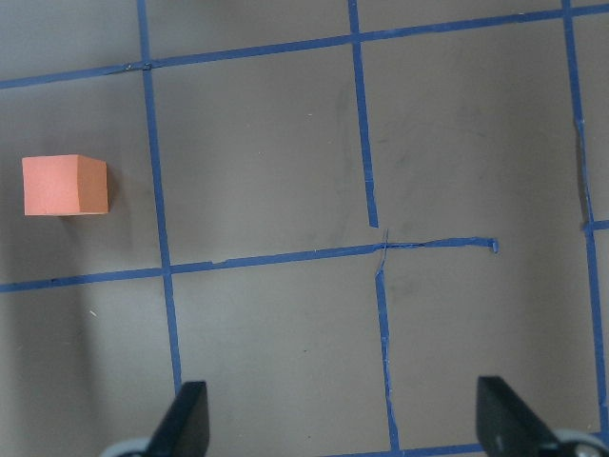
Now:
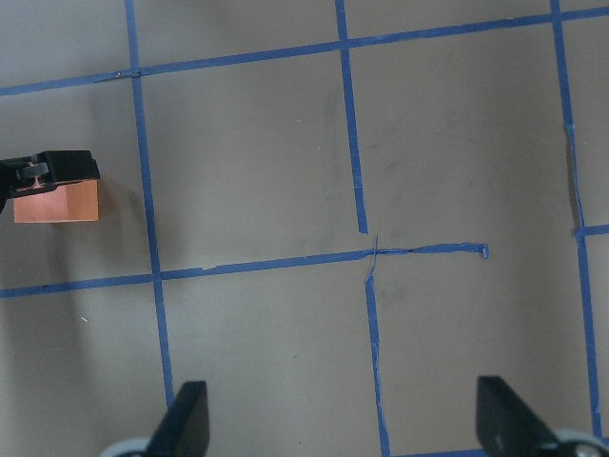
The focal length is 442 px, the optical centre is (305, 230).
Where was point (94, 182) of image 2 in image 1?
[104, 174]
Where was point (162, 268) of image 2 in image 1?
[171, 262]
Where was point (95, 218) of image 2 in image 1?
[104, 211]
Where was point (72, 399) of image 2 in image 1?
[80, 393]
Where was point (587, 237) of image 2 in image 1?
[596, 232]
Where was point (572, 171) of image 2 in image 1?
[582, 166]
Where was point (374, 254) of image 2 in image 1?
[384, 248]
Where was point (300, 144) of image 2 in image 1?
[311, 137]
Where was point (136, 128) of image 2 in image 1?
[146, 120]
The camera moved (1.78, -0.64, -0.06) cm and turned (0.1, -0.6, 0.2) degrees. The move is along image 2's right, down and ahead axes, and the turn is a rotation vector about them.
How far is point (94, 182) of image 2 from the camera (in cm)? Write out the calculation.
In image 1: (104, 174)
Lens distortion: small
Corrected for the turn = (104, 174) rotated by (-0.1, 0.6, -0.2) degrees = (109, 176)
Shift in x = 109 - 94 = 15 px
Pixels from centre = 109 - 305 = -196 px
Depth = (focal length × move right - pixels from centre × move ahead) / shift = (442 × 1.78 - (-196) × (-0.06)) / 15 = (786.76 - 11.76) / 15 = 775 / 15 = 51.7 cm
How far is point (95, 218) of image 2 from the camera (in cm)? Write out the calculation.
In image 1: (104, 211)
Lens distortion: small
Corrected for the turn = (104, 211) rotated by (-0.1, 0.6, -0.2) degrees = (110, 213)
Shift in x = 110 - 95 = 15 px
Pixels from centre = 110 - 305 = -195 px
Depth = (focal length × move right - pixels from centre × move ahead) / shift = (442 × 1.78 - (-195) × (-0.06)) / 15 = (786.76 - 11.7) / 15 = 775.06 / 15 = 51.7 cm
